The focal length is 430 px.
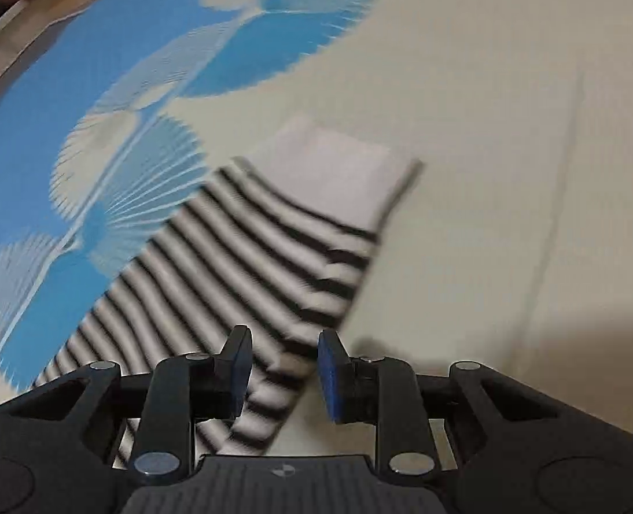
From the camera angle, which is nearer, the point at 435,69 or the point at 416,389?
the point at 416,389

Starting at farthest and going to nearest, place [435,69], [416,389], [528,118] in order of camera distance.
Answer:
[435,69] → [528,118] → [416,389]

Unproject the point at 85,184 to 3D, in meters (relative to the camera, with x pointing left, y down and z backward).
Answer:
(0.215, -0.066, -0.361)

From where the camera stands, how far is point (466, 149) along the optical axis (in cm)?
22.1

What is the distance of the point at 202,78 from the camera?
14.63 inches

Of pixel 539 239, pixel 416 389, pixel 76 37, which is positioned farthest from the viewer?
pixel 76 37

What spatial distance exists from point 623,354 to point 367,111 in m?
0.20

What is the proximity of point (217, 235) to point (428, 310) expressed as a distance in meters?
0.14

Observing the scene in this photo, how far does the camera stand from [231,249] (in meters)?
0.25

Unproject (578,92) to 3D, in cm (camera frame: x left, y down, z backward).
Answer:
(-15.7, -9.4, -20.9)

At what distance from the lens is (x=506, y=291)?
0.579 feet

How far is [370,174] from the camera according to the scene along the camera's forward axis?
0.778 ft

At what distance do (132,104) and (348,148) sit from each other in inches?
10.90

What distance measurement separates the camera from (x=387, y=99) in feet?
0.87

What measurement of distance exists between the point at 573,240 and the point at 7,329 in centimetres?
41.0

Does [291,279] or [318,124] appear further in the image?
[318,124]

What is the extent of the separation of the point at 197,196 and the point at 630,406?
275mm

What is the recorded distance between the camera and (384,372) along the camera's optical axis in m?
0.09

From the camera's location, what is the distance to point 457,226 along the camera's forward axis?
20.1 centimetres

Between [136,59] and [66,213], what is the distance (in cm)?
24.6

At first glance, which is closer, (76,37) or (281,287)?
(281,287)

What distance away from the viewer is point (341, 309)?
202 millimetres

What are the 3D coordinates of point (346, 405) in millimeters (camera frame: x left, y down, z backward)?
(-7, 33, -93)
